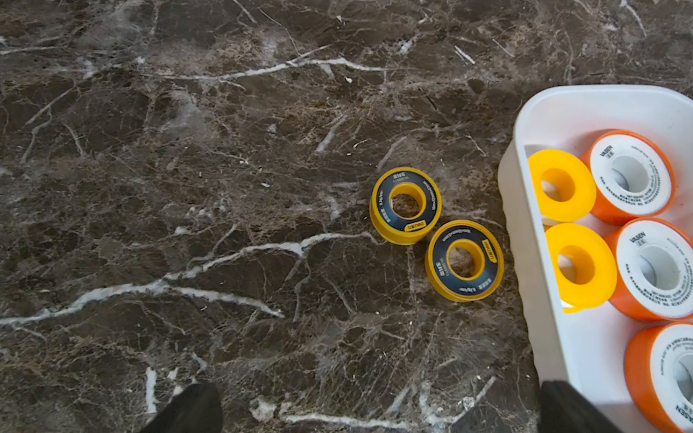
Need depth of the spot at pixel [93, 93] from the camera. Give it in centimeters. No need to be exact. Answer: 33 cm.
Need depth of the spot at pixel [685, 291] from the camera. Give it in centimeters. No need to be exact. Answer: 24 cm.
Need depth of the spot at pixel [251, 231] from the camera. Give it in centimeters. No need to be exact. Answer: 29 cm.
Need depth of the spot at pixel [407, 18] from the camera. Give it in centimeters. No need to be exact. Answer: 36 cm.
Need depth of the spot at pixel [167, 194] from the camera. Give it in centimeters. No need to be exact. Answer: 30 cm.
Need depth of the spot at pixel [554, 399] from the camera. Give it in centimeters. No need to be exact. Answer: 9 cm.
